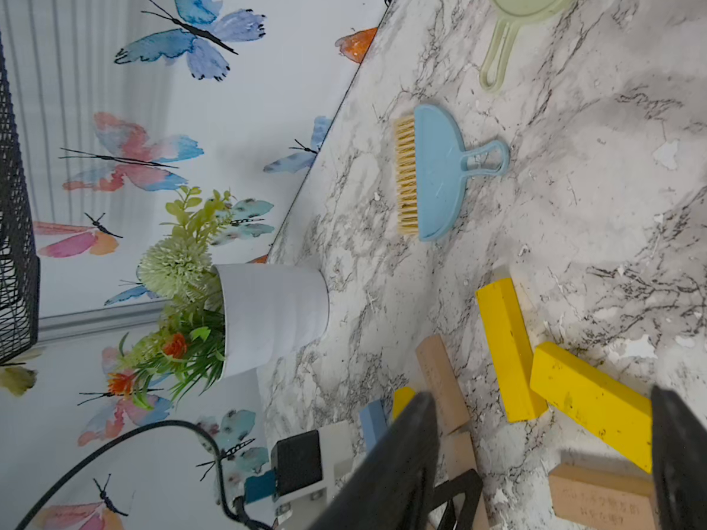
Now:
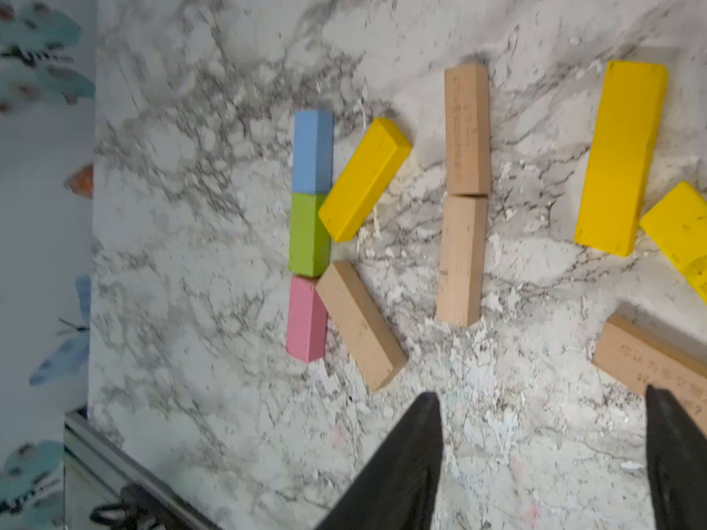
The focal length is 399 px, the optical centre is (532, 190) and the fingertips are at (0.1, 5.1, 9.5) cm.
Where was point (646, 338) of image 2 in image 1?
[574, 475]
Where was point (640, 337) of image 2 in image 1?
[569, 476]
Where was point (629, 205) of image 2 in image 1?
[521, 379]
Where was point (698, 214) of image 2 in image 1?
[551, 364]
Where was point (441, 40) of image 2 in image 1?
[411, 318]
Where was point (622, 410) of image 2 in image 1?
out of view
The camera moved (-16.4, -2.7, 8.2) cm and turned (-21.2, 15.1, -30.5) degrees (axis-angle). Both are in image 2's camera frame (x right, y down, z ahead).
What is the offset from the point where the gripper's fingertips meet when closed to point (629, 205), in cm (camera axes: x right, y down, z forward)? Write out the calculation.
Match in image 1: (521, 379)
Lens distortion: small
Without the rotation = (521, 379) rotated by (21.2, -15.1, 30.5) degrees = (366, 174)
Shift in x = 366 - 629 = -263 px
Pixels from centre = 366 - 532 = -166 px
Depth = (focal length × move right - pixels from centre × move ahead) / shift = (399 × (-16.4) - (-166) × 8.2) / (-263) = (-6543.6 - (-1361.2)) / (-263) = -5182.4 / (-263) = 19.7 cm
Right of the camera = (x - centre x) × depth / focal length = (629 - 532) × 19.7 / 399 = 4.8 cm
Down from the camera = (y - centre y) × depth / focal length = (205 - 190) × 19.7 / 399 = 0.7 cm
From the fingertips = (right, down, depth) - fingertips = (4.8, 0.7, 19.7) - (0.1, 5.1, 9.5) = (4.7, -4.4, 10.2) cm
Between the fingers? no
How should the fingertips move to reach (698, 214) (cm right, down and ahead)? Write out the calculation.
Match in image 1: (551, 364)
Lens distortion: small
Without the rotation = (551, 364) rotated by (21.2, -15.1, 30.5) degrees = (400, 175)
Shift in x = 400 - 698 = -298 px
Pixels from centre = 400 - 532 = -132 px
Depth = (focal length × move right - pixels from centre × move ahead) / shift = (399 × (-16.4) - (-132) × 8.2) / (-298) = (-6543.6 - (-1082.4)) / (-298) = -5461.2 / (-298) = 18.3 cm
Right of the camera = (x - centre x) × depth / focal length = (698 - 532) × 18.3 / 399 = 7.6 cm
Down from the camera = (y - centre y) × depth / focal length = (214 - 190) × 18.3 / 399 = 1.1 cm
From the fingertips = (right, down, depth) - fingertips = (7.6, 1.1, 18.3) - (0.1, 5.1, 9.5) = (7.5, -4.0, 8.8) cm
Between the fingers? no
